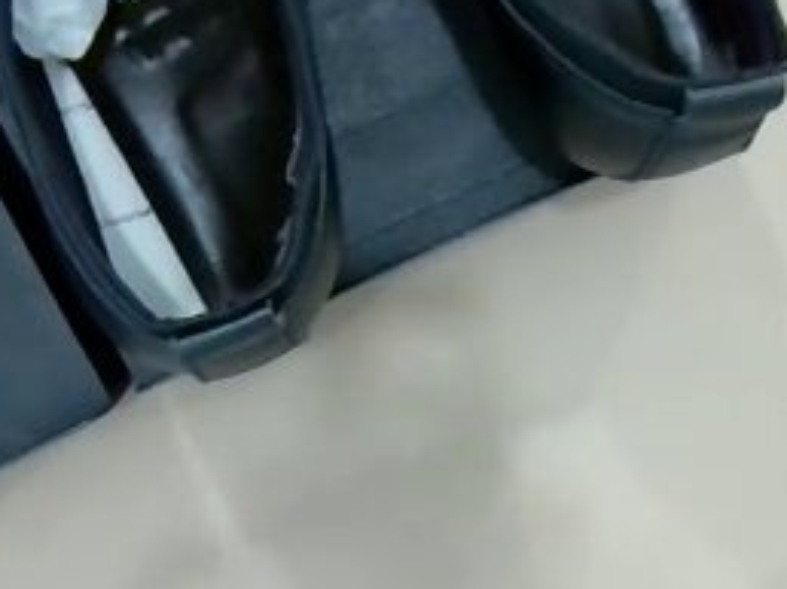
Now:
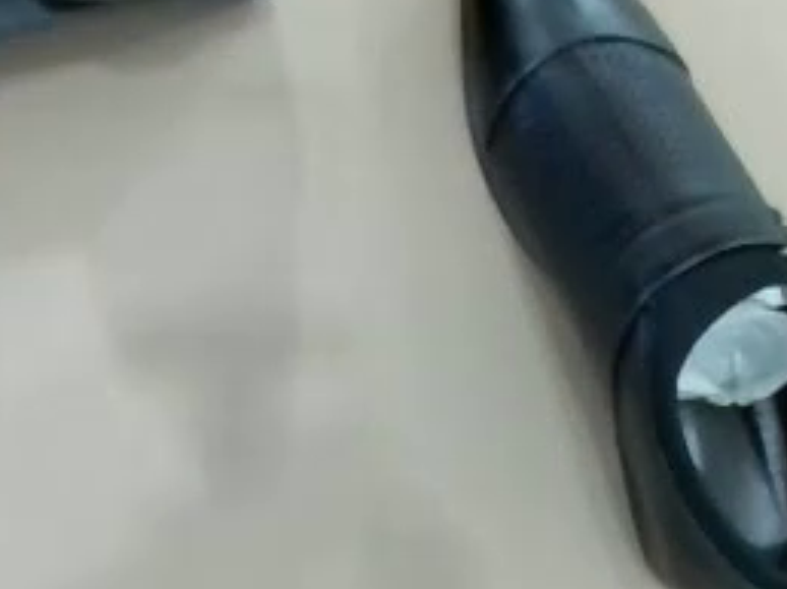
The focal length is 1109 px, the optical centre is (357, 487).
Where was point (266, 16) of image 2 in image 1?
hidden
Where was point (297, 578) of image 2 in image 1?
out of view
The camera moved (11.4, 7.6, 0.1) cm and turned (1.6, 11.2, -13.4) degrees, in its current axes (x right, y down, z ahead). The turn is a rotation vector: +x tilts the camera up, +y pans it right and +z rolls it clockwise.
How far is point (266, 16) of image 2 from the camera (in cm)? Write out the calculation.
Same point in image 1: hidden, so can't triangulate
Depth ≈ 39.0 cm
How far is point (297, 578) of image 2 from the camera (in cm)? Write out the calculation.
Same point in image 1: out of view, so can't triangulate
Depth ≈ 40.5 cm
